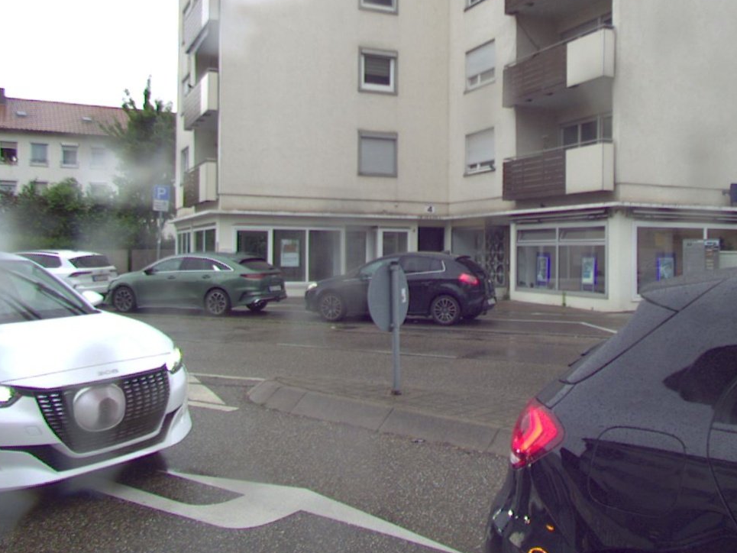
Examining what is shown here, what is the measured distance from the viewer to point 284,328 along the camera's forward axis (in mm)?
15730

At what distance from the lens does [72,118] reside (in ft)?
189

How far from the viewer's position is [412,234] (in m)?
26.3

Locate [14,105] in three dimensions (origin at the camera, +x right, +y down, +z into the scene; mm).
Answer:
(-25702, -12205, 57051)

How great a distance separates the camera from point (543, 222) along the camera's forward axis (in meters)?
21.4

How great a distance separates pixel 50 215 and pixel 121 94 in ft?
21.6

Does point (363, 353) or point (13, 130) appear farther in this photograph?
point (13, 130)

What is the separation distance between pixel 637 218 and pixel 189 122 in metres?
15.7

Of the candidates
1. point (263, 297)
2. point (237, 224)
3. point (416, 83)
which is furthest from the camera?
point (416, 83)

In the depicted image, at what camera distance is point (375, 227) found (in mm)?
25729

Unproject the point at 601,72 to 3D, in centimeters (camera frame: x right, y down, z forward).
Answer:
(579, -490, 1832)

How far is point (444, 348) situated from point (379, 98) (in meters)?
15.3

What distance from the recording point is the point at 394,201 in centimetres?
2601

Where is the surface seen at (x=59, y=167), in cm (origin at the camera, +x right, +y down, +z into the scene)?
(-2150, -745, 5476)

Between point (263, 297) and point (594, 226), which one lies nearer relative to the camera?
point (263, 297)

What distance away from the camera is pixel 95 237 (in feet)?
124

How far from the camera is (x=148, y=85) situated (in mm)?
38634

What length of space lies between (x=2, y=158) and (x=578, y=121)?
159 feet

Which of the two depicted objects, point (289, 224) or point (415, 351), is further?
point (289, 224)

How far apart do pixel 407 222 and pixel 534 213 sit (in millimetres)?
5989

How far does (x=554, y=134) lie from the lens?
76.0ft

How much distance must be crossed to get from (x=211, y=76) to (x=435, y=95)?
25.4 ft

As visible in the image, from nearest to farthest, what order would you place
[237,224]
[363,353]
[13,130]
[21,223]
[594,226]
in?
[363,353], [594,226], [237,224], [21,223], [13,130]
